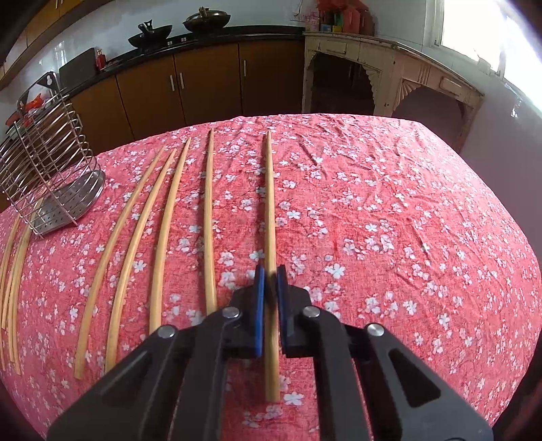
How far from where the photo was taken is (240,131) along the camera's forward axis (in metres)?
0.25

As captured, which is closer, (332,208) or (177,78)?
(332,208)

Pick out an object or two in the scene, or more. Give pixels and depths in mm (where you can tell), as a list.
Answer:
- rack (47, 163)
- bench (407, 237): 150 mm

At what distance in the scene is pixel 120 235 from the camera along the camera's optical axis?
0.15 m

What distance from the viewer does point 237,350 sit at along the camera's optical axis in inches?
2.42

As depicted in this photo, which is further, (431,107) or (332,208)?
(431,107)

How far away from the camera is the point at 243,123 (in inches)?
10.88

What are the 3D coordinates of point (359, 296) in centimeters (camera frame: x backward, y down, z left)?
(-12.1, 5.0, -5.8)

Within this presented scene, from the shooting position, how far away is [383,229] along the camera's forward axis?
0.16 m

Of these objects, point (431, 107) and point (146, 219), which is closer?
point (146, 219)

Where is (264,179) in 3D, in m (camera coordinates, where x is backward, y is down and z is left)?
(-0.194, -0.039, 0.005)

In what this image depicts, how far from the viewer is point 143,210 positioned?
169mm

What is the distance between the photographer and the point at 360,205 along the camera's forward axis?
0.576 feet

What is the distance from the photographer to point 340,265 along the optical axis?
13.7cm

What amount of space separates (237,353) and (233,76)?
1.34 metres

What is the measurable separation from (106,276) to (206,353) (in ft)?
0.43

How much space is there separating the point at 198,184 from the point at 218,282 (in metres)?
0.10

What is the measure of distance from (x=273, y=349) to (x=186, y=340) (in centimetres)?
5.8
